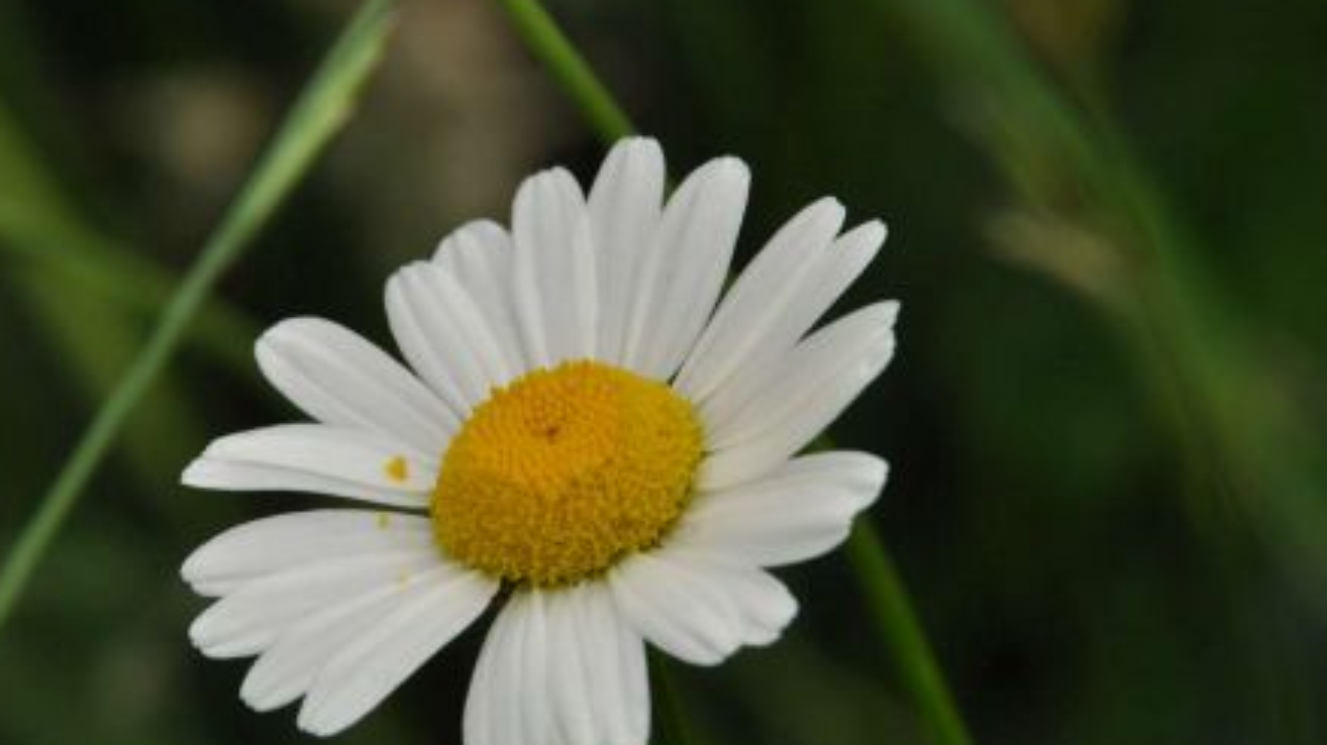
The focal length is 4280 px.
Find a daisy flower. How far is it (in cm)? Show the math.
Location: (552, 467)
Edge pixels: (243, 679), (880, 243)
Apparent size = sqrt((880 - 243)^2 + (679 - 243)^2) = 772 px
Physical size ≈ 4.0 cm
Depth = focal length * physical size / apparent size = 4280 * 4.0 / 772 = 22.2 cm
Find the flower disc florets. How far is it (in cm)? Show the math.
Location: (565, 473)
Edge pixels: (437, 534), (692, 416)
Apparent size = sqrt((692 - 437)^2 + (534 - 416)^2) = 281 px
Physical size ≈ 1.5 cm
Depth = focal length * physical size / apparent size = 4280 * 1.5 / 281 = 22.8 cm
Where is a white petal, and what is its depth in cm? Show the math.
Location: (313, 464)
Edge pixels: (189, 464), (434, 470)
Apparent size = sqrt((434 - 189)^2 + (470 - 464)^2) = 245 px
Physical size ≈ 1.3 cm
Depth = focal length * physical size / apparent size = 4280 * 1.3 / 245 = 22.7 cm
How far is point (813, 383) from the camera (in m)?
0.216
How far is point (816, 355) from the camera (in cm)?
21.7
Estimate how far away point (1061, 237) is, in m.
0.297
